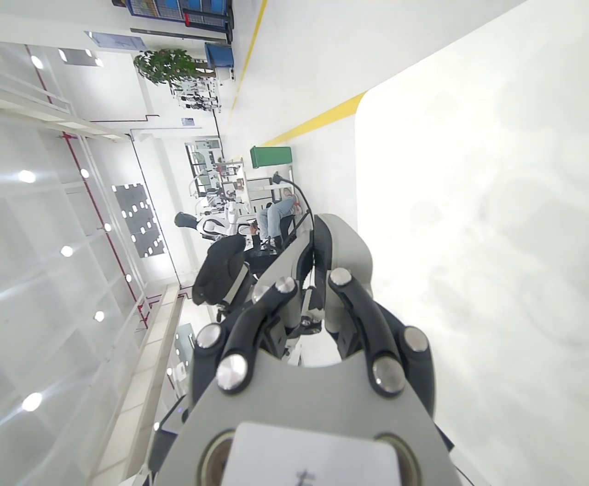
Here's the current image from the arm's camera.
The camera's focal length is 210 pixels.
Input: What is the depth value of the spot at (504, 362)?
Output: 254 mm
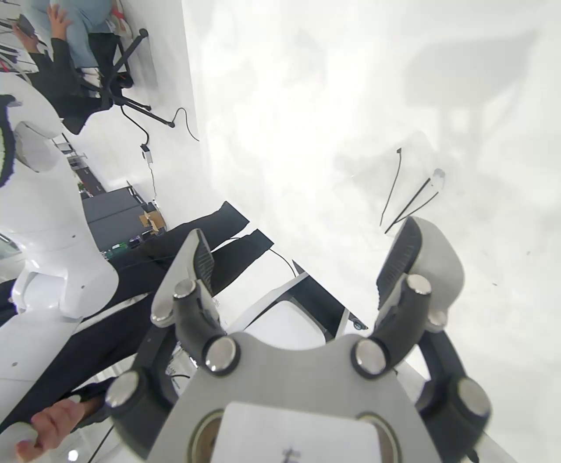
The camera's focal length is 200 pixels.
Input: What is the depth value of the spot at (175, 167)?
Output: 2496 mm
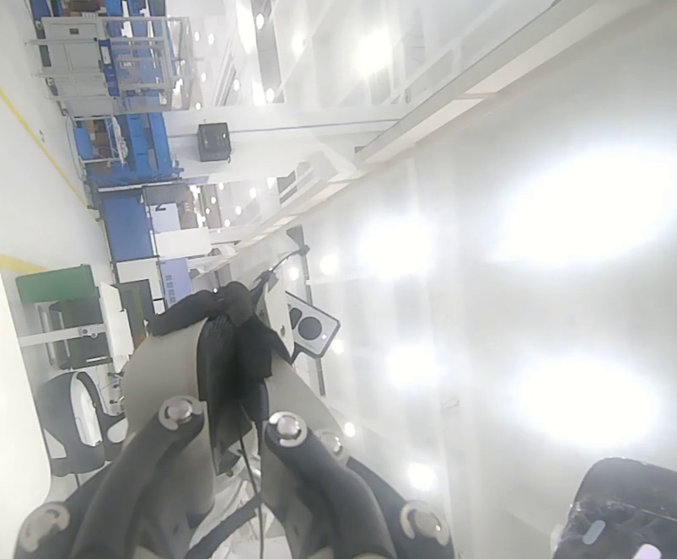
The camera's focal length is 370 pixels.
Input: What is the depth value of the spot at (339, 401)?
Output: 6729 mm
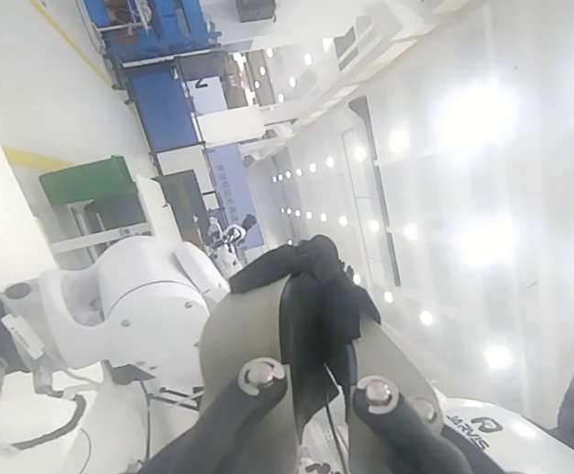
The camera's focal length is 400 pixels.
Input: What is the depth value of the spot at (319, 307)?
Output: 126 mm
